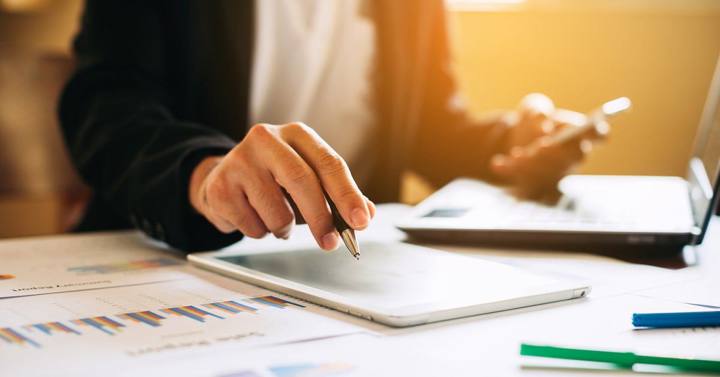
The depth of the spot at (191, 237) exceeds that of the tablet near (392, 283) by 5.6 inches.
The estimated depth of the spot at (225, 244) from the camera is 28.6 inches.
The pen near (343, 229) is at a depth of 22.9 inches.
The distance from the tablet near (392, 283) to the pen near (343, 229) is 2.0 inches.
